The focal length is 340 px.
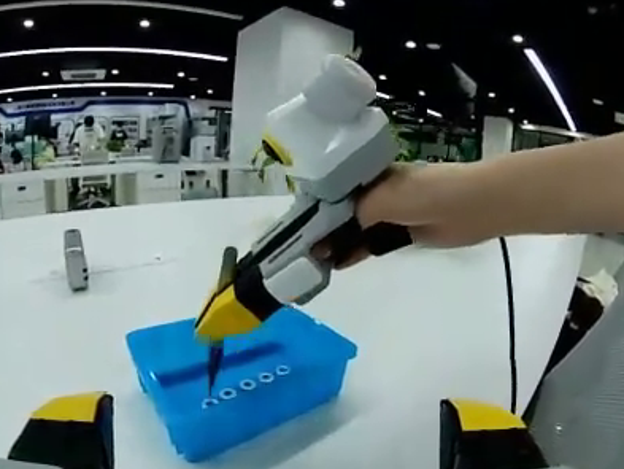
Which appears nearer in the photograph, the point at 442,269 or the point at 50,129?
the point at 442,269

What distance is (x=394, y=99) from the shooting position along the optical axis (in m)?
4.708

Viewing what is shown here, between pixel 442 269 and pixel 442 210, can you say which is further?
pixel 442 269

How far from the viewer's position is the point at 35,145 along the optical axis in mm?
3790

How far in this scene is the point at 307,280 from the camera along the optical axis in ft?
0.620

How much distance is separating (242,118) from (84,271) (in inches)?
133.25

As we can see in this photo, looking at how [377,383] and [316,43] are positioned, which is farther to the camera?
[316,43]

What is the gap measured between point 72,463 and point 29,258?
0.661 m

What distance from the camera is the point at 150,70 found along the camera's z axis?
4.395 meters

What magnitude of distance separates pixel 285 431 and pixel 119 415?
138 mm

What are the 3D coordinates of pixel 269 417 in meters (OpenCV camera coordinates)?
(-0.030, 0.137, 0.223)

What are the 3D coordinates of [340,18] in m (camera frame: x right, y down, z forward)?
(0.370, -2.403, 3.172)

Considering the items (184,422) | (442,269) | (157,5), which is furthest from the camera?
(157,5)

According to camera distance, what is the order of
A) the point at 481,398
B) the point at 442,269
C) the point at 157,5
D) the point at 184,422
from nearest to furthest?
the point at 184,422
the point at 481,398
the point at 442,269
the point at 157,5

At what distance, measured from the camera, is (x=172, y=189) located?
2.621 metres

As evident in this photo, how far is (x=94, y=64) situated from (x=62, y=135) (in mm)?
1259

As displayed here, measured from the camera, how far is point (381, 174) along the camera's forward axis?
0.643 feet

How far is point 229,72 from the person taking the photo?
15.664ft

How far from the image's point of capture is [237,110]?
3.565 m

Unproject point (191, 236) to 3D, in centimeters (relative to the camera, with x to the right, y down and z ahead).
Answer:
(-27.4, 0.4, 72.7)

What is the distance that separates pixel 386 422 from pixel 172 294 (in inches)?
13.19

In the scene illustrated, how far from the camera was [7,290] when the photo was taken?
0.356 meters

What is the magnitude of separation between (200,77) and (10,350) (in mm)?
5402
